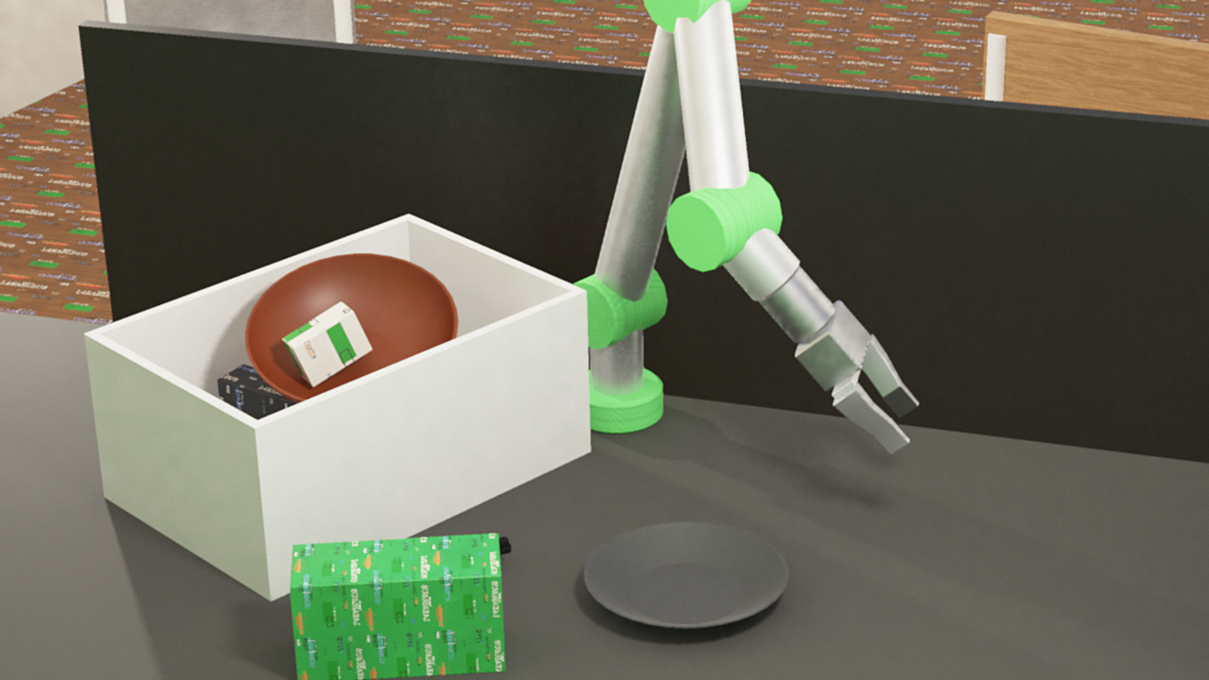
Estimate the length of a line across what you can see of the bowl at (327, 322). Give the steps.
True size ≈ 19.0 cm
Opposite edges: (249, 355), (436, 278)
Size in pixels = √((436 - 249)² + (355 - 278)²) = 202 px
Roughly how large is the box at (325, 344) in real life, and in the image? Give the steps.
True size ≈ 6.8 cm
Opposite edges: (296, 363), (359, 324)
Size in pixels = √((359 - 296)² + (363 - 324)²) = 74 px
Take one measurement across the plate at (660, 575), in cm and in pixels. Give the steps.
True size ≈ 17.6 cm
Opposite edges: (584, 575), (788, 575)
Size in pixels = 788 - 584 = 204 px
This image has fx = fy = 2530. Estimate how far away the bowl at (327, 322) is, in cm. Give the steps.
Distance from the camera = focal length · true size / size in pixels = 2530 · 19.0 / 202 = 238.0 cm
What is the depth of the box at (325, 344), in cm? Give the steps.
Distance from the camera = focal length · true size / size in pixels = 2530 · 6.8 / 74 = 232.5 cm
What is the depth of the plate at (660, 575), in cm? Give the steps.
Distance from the camera = focal length · true size / size in pixels = 2530 · 17.6 / 204 = 218.3 cm
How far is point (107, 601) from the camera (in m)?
2.202
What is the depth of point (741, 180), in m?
2.166
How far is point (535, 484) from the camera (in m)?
2.373
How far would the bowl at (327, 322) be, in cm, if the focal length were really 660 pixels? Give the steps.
Distance from the camera = focal length · true size / size in pixels = 660 · 19.0 / 202 = 62.1 cm
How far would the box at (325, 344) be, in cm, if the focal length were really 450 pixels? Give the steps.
Distance from the camera = focal length · true size / size in pixels = 450 · 6.8 / 74 = 41.4 cm
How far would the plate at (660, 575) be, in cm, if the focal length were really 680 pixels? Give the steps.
Distance from the camera = focal length · true size / size in pixels = 680 · 17.6 / 204 = 58.7 cm
